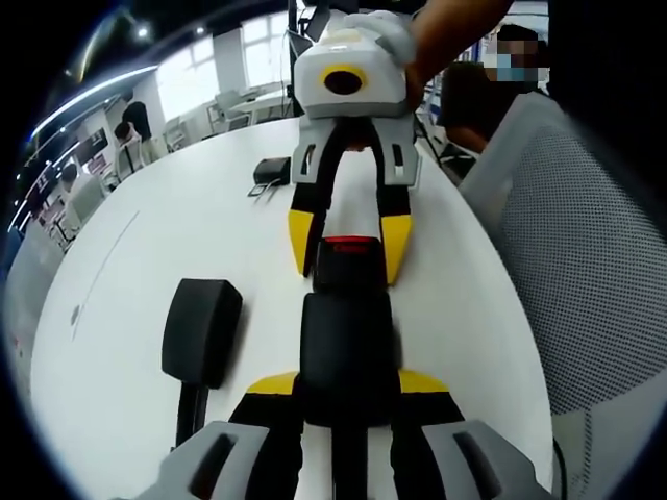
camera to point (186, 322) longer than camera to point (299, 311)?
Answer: nope
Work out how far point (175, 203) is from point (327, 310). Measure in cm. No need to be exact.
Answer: approx. 33 cm
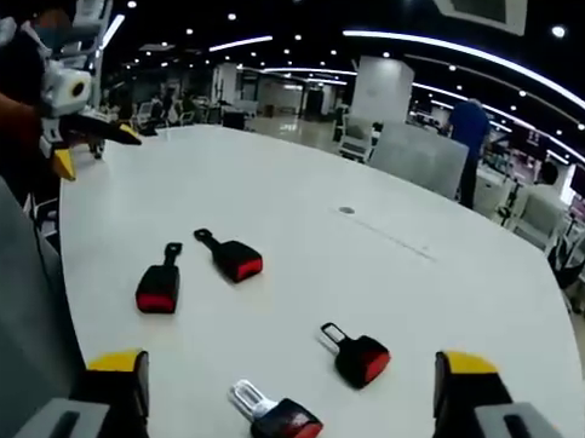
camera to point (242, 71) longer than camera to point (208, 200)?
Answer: yep
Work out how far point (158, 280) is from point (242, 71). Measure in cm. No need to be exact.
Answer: approx. 698 cm
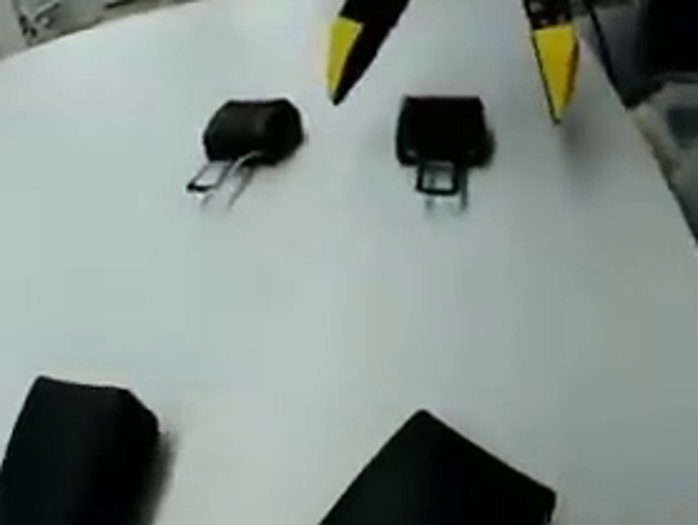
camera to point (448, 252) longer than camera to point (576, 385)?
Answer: yep
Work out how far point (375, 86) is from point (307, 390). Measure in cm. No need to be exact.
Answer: approx. 24 cm
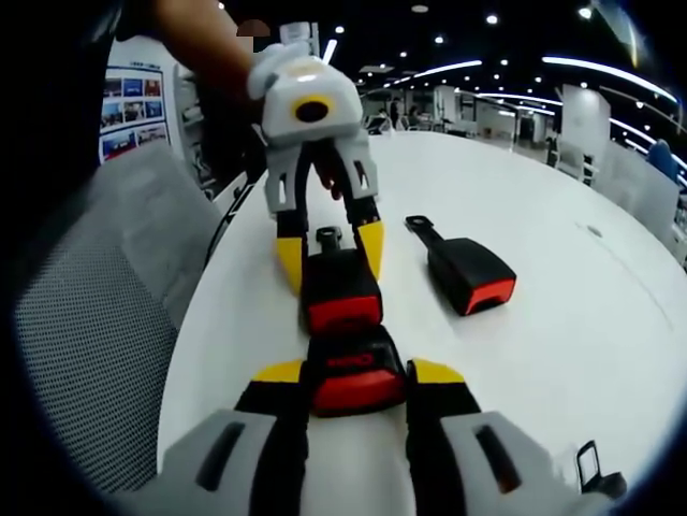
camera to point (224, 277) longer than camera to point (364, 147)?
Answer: yep
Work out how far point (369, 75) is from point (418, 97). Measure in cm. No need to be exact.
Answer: approx. 141 cm
